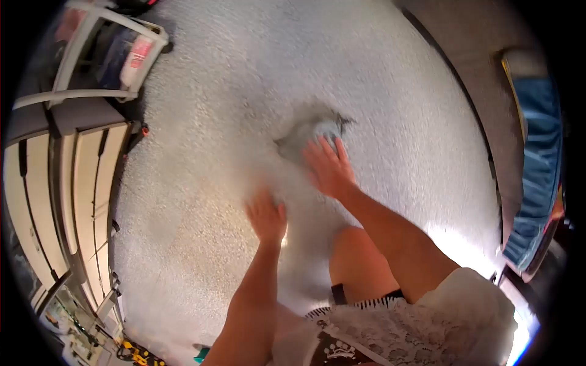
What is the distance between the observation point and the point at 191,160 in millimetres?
497

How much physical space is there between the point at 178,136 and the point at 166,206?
245 millimetres

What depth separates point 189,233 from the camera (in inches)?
22.55

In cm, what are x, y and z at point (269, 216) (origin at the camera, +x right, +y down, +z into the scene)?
(-5.6, 9.8, 50.6)

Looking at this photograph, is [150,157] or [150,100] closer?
[150,100]

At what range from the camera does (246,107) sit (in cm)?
46.0

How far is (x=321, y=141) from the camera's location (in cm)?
47.4

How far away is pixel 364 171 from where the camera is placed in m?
0.518

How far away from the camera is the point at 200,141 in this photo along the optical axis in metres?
0.482

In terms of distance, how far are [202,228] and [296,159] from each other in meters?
0.383

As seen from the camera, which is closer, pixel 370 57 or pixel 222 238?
pixel 370 57

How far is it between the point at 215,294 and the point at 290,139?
71.5 cm

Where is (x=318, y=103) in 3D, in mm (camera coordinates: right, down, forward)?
(74, -202, 458)

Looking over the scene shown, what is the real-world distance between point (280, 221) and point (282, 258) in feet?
0.611

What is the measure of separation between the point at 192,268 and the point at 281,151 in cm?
57.7

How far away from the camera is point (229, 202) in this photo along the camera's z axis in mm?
538

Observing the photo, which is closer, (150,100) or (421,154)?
(150,100)

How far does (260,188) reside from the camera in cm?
52.1

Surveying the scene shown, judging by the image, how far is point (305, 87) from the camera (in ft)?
1.458

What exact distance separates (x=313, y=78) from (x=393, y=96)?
0.812ft

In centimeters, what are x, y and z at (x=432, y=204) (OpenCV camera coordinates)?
(56.0, 9.3, 57.7)
